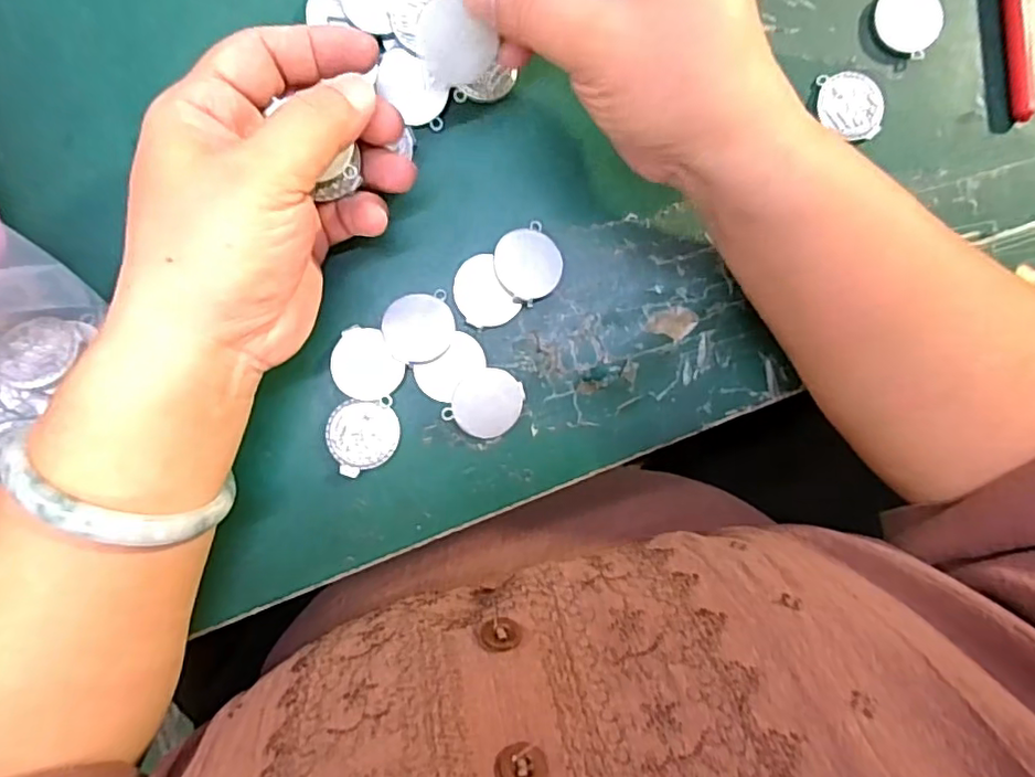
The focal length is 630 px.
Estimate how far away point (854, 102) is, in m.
0.275
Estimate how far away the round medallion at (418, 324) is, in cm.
25.9
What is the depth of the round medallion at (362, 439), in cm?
26.1
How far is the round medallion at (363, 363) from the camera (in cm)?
25.8
